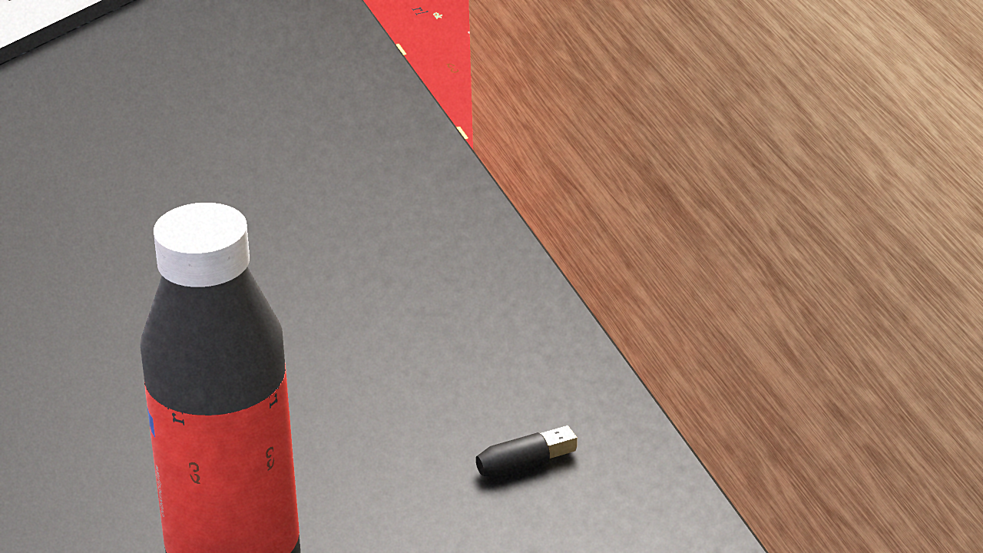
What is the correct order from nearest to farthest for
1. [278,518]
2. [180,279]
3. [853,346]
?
[180,279] < [278,518] < [853,346]

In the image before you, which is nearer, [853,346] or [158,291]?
[158,291]

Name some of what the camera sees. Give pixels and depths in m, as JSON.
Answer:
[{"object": "plug", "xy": [525, 452], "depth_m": 0.924}]

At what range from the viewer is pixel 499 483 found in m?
0.925

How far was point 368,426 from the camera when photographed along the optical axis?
955 millimetres

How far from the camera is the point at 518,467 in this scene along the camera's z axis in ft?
3.034

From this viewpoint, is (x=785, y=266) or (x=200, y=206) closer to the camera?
(x=200, y=206)

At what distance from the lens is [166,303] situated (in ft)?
2.665

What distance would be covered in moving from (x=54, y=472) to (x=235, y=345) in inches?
6.11

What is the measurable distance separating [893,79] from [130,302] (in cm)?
41.9

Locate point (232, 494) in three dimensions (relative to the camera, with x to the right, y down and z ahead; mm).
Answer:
(-87, 73, 840)

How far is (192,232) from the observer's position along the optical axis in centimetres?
80.6

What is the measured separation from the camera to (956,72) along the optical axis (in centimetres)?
117.4

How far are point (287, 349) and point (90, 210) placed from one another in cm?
14.1

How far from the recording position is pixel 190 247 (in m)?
0.798

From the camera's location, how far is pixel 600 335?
3.285 ft

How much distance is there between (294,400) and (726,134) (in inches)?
21.41

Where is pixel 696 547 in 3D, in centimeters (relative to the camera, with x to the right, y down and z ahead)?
(7.3, 9.6, 89.2)
